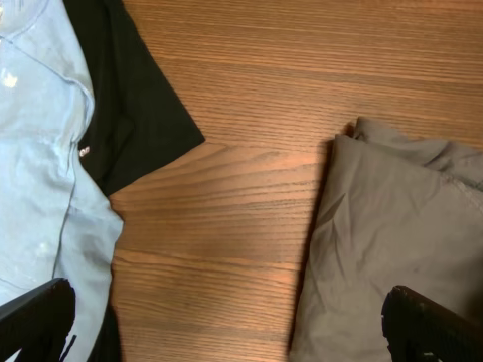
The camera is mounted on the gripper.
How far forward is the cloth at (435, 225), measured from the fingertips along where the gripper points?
Around 19.7 cm
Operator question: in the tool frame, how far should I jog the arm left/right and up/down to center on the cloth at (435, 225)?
20.0 cm right, 10.7 cm down
